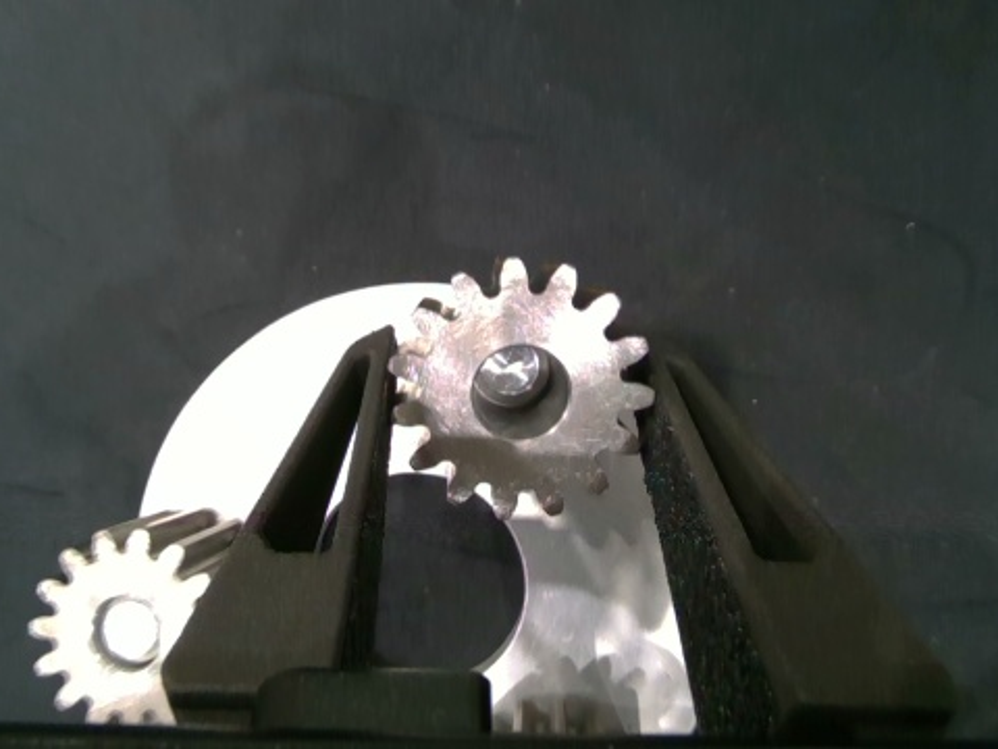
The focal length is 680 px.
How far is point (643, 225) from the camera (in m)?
0.162
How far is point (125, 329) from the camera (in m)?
0.178
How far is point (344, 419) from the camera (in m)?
0.105
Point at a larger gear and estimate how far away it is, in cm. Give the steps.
Position in the image: (522, 448)
Edges: (510, 258), (532, 497)
Size in pixels = sqrt((532 - 510)^2 + (497 - 258)^2) = 240 px
Actual size ≈ 3.6 cm
Distance from the camera = focal length * actual size / size in pixels = 680 * 3.6 / 240 = 10.2 cm
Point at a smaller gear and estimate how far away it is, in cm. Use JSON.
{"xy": [129, 591], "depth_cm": 13.8}
